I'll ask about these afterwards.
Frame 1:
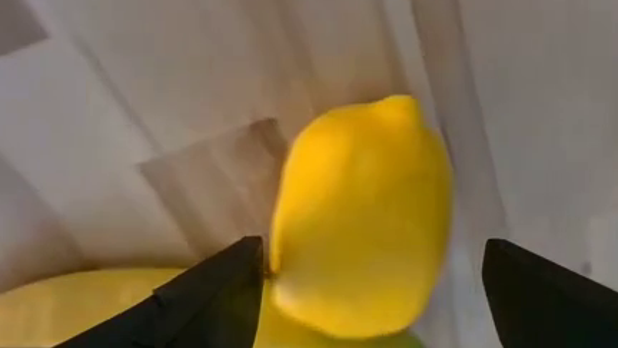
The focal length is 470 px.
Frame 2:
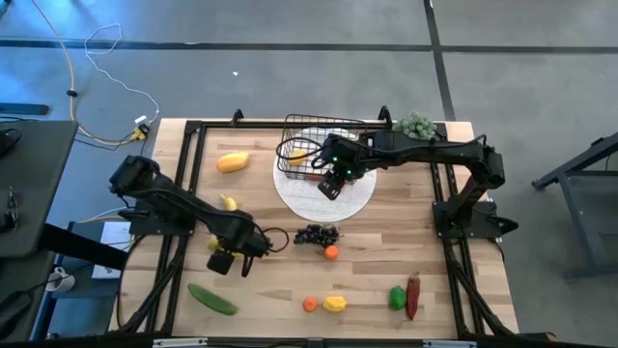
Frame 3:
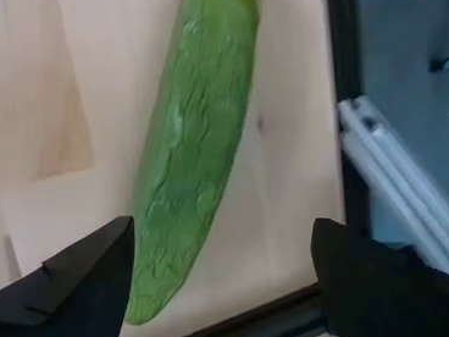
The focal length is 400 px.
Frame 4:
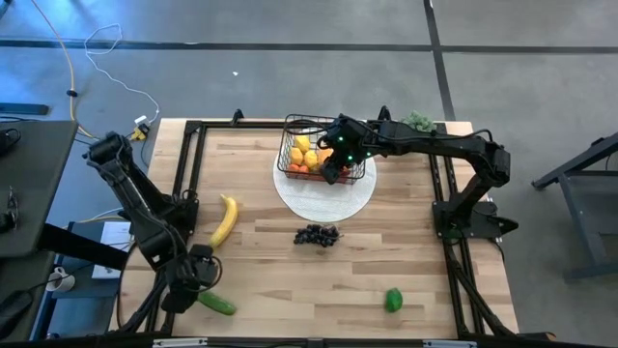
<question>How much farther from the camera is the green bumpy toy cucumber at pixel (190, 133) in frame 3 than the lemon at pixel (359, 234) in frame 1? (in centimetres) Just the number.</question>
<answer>6.0</answer>
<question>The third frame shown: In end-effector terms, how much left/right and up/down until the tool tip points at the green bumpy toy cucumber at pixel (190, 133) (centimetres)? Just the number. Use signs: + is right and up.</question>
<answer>[-1.2, 1.1]</answer>
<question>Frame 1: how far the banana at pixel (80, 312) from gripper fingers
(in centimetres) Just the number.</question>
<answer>9.2</answer>
